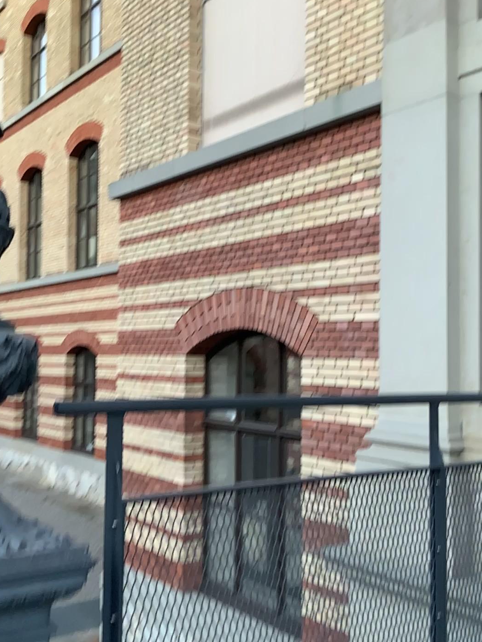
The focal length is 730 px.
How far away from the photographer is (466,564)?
92.2 inches

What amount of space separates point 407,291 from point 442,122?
1106 millimetres

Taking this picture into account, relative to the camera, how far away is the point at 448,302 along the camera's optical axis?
15.3 ft

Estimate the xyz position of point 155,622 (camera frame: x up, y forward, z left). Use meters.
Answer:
(-0.66, 1.61, 0.19)

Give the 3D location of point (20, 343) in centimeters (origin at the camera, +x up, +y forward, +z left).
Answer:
(-4, 136, 41)

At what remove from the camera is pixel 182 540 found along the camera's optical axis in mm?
1658

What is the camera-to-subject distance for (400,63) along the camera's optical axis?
4916mm

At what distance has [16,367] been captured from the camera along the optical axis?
52.5 inches

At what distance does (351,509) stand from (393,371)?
2.94m

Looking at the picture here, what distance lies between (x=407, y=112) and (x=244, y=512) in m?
3.75

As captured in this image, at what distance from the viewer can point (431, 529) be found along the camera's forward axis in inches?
86.2

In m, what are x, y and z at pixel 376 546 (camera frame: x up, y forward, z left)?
(-0.63, 2.06, -0.37)

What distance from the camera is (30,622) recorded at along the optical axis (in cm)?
126

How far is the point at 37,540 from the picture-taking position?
1.27 m

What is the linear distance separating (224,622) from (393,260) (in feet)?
11.5

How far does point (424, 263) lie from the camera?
4740 mm
